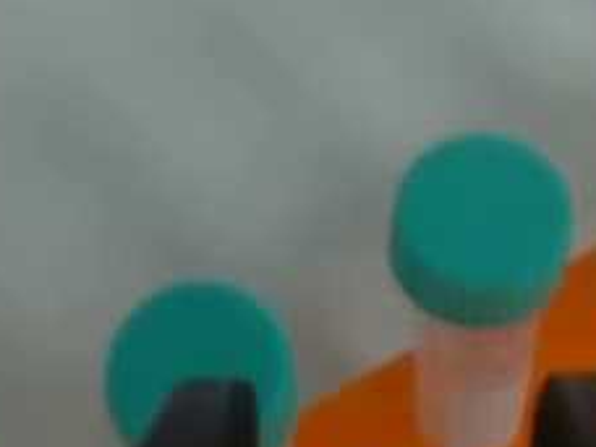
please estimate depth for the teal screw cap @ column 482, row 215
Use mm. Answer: 174mm
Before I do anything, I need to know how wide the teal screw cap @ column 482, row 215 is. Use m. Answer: 0.019m
